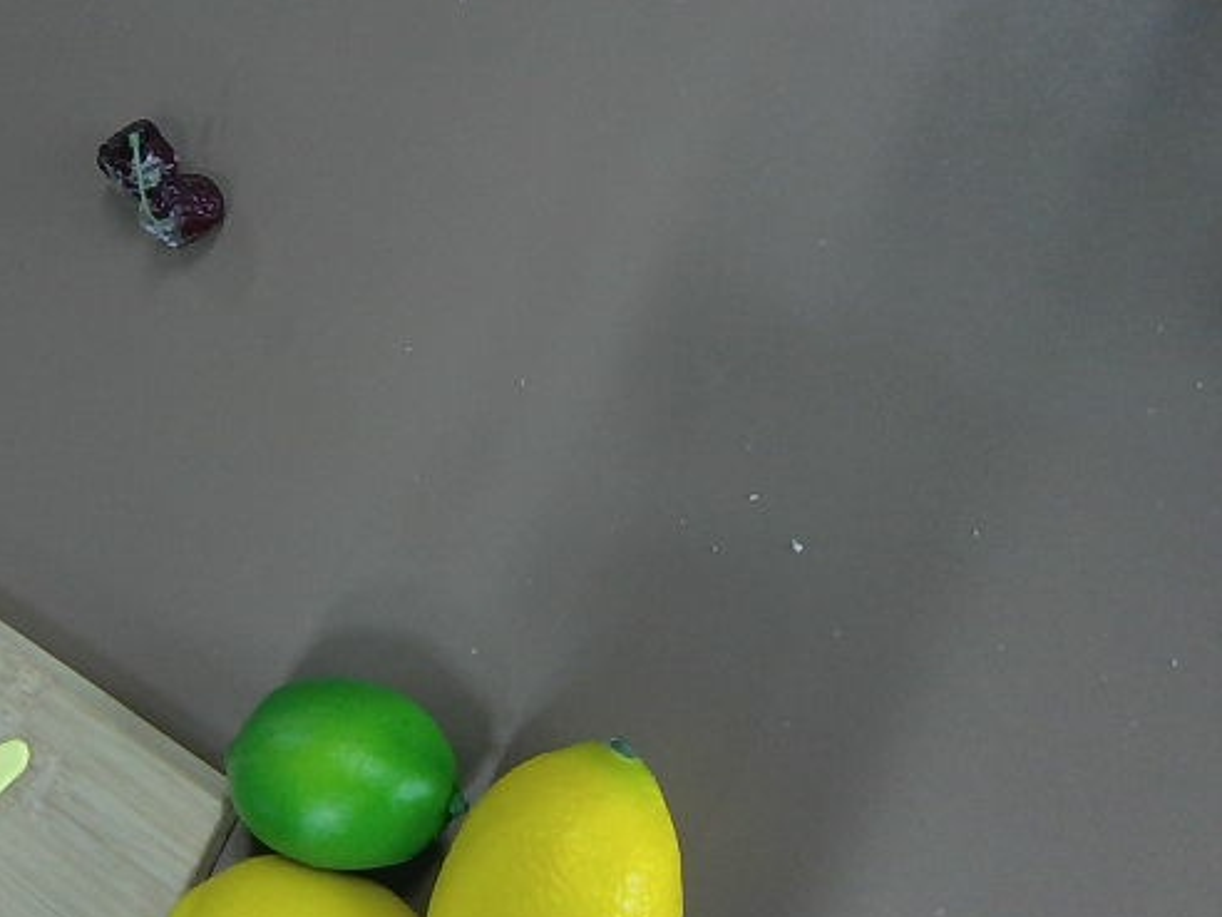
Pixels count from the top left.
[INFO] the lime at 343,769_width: 0.066 m
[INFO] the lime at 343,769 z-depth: 0.327 m
